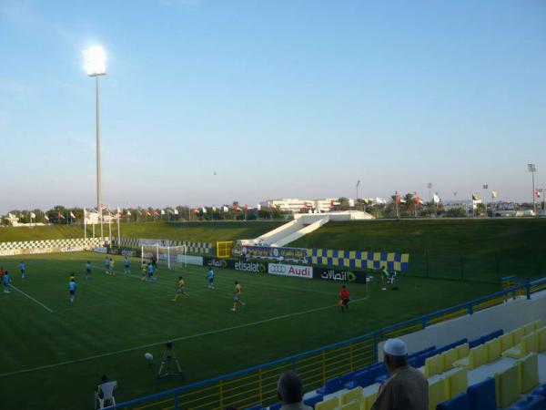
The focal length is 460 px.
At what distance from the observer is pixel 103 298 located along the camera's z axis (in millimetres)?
29250

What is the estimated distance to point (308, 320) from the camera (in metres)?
22.5

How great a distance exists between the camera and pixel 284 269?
3878 cm

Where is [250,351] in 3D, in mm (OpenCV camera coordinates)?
(-848, 5558, 17562)

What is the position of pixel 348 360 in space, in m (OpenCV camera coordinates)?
(2.58, 5.27, 15.67)

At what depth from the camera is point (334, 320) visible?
73.6ft

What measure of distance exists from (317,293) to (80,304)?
47.5 ft

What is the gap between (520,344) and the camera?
36.9ft

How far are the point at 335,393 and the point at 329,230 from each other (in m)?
51.7

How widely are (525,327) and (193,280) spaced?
27.6 meters

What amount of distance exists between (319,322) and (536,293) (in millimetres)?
9589

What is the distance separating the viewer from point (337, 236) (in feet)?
191

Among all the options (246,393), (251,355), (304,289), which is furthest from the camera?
(304,289)

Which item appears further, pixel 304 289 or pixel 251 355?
pixel 304 289

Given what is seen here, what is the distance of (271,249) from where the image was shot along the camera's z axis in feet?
156

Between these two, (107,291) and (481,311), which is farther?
(107,291)

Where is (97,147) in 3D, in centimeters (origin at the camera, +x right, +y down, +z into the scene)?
(-2697, -890, 7106)

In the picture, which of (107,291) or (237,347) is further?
(107,291)

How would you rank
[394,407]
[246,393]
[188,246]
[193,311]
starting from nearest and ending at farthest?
[394,407], [246,393], [193,311], [188,246]

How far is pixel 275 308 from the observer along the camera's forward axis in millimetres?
25578

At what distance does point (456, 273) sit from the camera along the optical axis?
35.9m

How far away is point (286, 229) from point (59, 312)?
42949mm

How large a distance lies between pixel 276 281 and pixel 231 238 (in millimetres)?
35224
